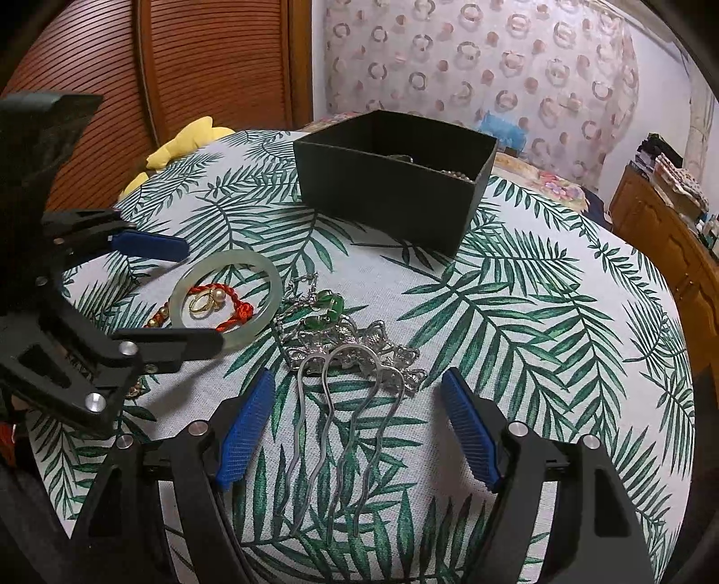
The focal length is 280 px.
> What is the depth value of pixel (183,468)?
about 2.1 inches
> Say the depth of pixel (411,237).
about 7.1 inches
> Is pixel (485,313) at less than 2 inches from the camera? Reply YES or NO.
NO
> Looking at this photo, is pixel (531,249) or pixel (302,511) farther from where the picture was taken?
pixel (531,249)
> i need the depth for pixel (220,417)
about 3.1 inches
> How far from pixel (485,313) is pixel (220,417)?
about 5.6 inches
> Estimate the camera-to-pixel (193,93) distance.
about 25.2 inches
